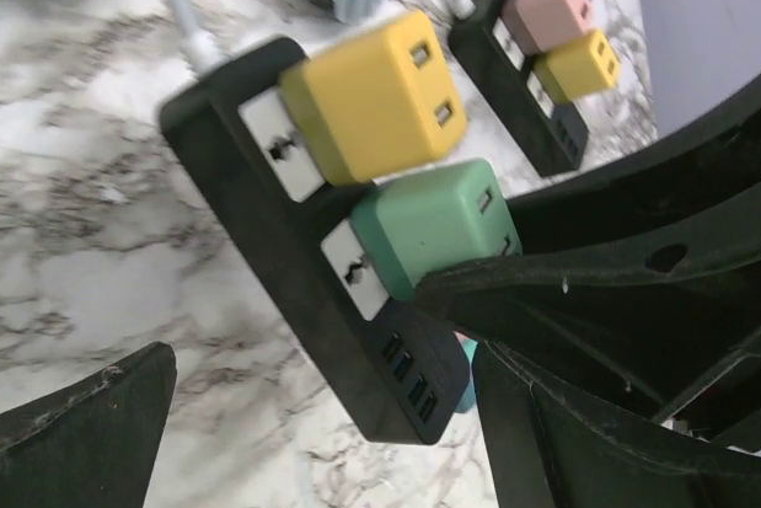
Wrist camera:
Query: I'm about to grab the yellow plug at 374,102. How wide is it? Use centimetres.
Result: approximately 4.9cm
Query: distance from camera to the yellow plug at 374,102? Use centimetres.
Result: approximately 15.3cm
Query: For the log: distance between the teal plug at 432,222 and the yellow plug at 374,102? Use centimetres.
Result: approximately 4.0cm
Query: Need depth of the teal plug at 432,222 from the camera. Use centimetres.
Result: approximately 16.7cm
